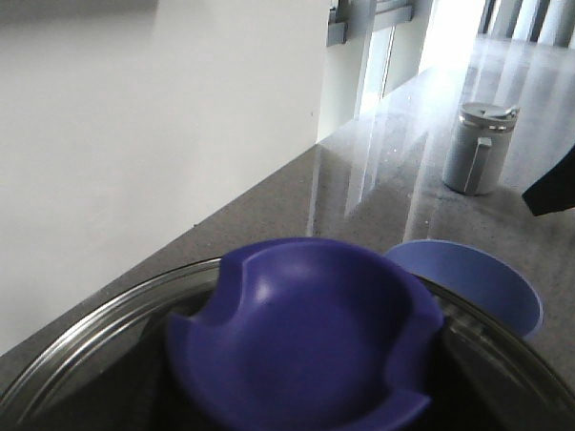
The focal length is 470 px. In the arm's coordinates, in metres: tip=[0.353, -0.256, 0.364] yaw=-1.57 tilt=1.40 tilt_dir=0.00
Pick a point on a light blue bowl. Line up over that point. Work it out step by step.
Light blue bowl: pixel (467, 271)
Where the gripper would land: (304, 343)
Gap right in the picture: about 0.182 m
Gap up in the picture: about 0.312 m
Picture right, in the arm's axes = (cos(yaw), sin(yaw)) = (cos(-1.57), sin(-1.57)) = (0.001, -1.000)
Picture up, in the arm's axes = (-sin(yaw), cos(yaw)) = (1.000, 0.001)
Move = gap right * picture right + gap up * picture up = 0.182 * (0.001, -1.000) + 0.312 * (1.000, 0.001) = (0.312, -0.182) m
Goal = tip + move = (0.353, -0.256) + (0.312, -0.182) = (0.665, -0.438) m
Distance to move = sqrt(0.312^2 + (-0.182)^2) = 0.361 m
Lined up to begin with (within 0.02 m)? 0.361 >= 0.02, so no
